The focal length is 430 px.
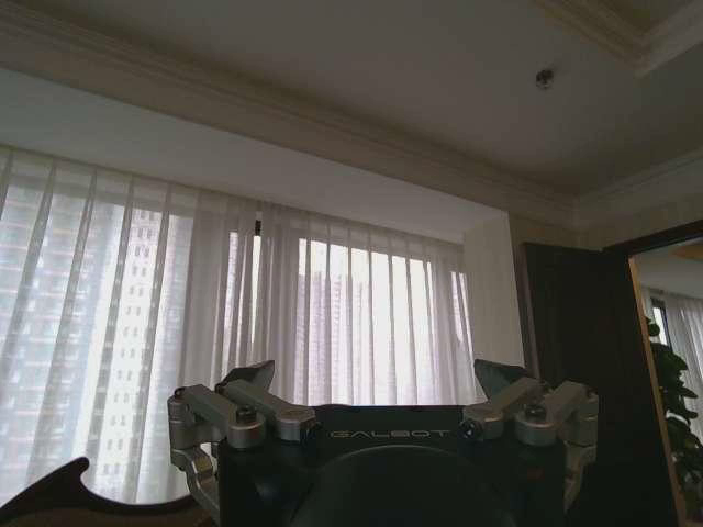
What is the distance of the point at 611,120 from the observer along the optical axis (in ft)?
7.100

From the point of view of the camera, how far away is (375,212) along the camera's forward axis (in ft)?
9.200

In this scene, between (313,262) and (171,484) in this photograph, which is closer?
(171,484)

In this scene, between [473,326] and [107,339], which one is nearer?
[107,339]

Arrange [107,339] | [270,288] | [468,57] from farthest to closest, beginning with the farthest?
[270,288], [107,339], [468,57]

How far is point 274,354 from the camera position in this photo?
8.539 feet

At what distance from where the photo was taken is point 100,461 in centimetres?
207.6

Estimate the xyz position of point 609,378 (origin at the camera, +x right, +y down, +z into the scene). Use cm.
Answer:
(146.2, 63.2, 249.8)

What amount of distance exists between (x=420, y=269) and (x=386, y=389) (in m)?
0.979

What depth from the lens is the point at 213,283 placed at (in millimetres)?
2567

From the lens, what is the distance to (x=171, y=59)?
177.5cm

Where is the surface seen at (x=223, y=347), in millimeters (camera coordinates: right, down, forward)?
(-771, 456, 2511)

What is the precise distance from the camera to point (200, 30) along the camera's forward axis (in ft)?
5.409

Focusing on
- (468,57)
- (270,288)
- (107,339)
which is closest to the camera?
(468,57)

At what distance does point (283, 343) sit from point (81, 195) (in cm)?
139.9

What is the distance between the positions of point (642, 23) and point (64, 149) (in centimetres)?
264.1

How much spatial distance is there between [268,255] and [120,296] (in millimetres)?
897

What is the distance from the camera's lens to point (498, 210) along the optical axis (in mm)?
2672

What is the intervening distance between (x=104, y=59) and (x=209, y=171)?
2.391ft

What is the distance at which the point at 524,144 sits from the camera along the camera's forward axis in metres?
2.404

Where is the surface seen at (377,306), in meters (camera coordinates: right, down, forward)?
(0.153, 0.273, 3.140)

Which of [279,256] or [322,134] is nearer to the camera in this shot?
[322,134]

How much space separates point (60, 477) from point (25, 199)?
1.418 meters
